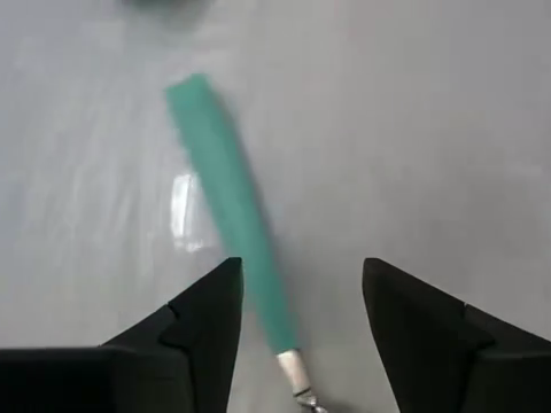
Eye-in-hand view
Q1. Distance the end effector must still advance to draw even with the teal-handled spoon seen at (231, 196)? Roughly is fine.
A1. 6 centimeters

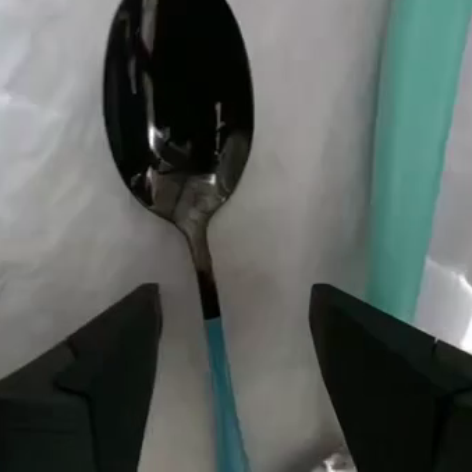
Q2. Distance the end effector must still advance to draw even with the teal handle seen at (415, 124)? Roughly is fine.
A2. 2 centimeters

